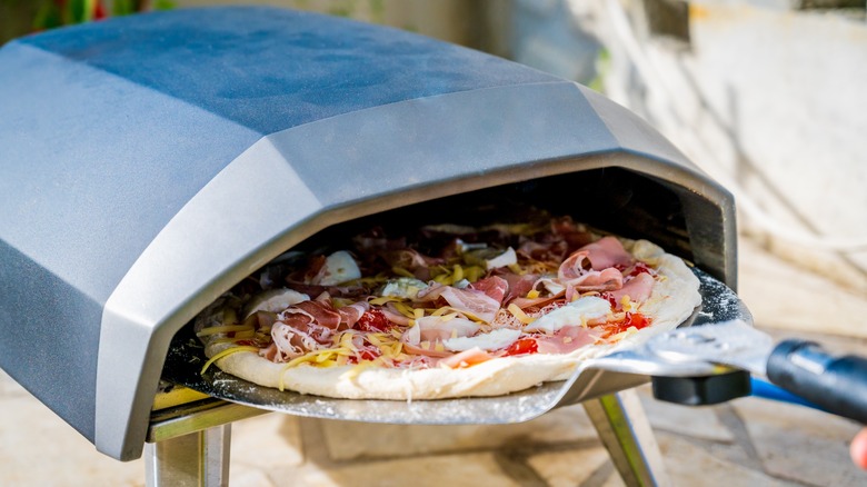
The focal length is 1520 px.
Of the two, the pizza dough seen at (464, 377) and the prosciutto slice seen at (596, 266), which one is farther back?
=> The prosciutto slice
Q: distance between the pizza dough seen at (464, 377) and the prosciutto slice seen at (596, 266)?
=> 18.3 centimetres
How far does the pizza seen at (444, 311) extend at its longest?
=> 30.4 centimetres
